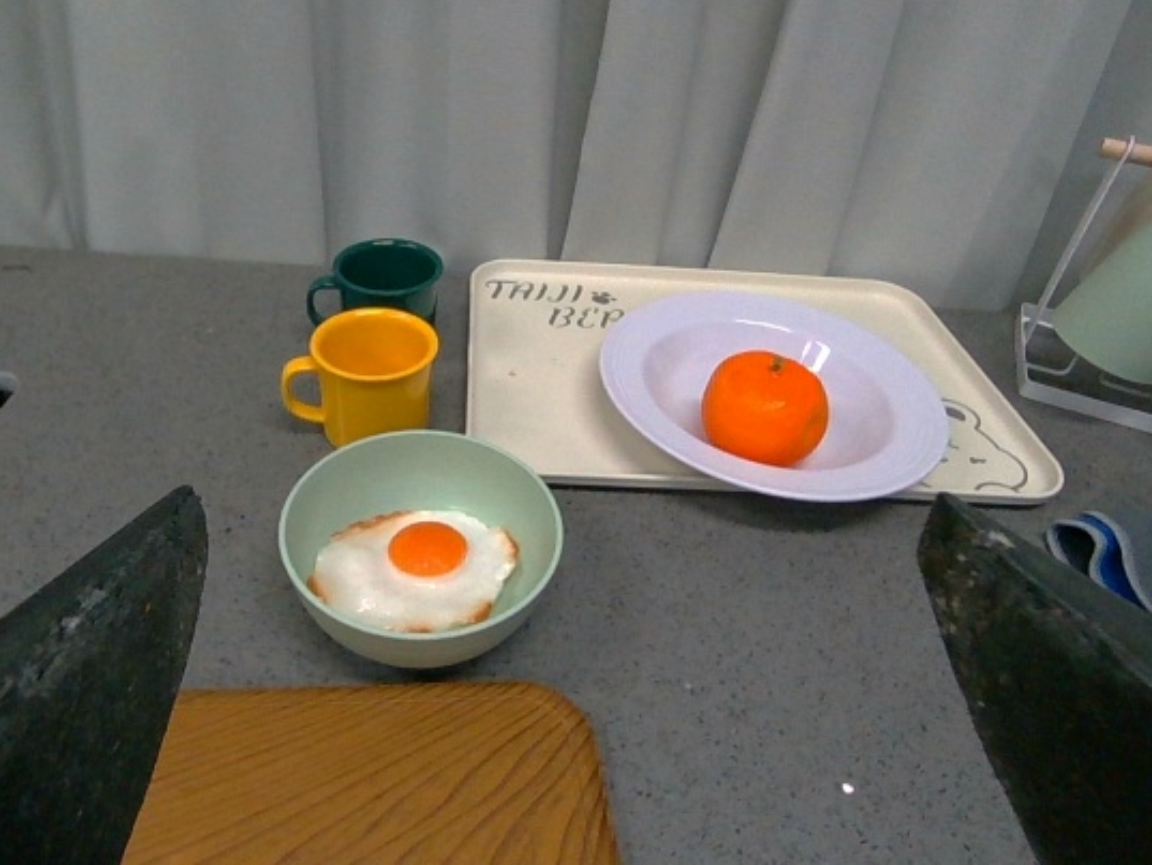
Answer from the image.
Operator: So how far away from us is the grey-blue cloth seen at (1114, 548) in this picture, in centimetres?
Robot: ~46.8 cm
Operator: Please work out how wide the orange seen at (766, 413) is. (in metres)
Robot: ~0.073 m
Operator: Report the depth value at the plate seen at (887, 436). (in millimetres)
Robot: ~553 mm
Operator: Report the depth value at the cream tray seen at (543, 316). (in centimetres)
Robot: ~67.8 cm
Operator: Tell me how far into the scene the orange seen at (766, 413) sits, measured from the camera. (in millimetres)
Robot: ~508 mm
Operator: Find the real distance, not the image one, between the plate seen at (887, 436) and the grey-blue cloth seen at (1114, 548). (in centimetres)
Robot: ~13.2 cm
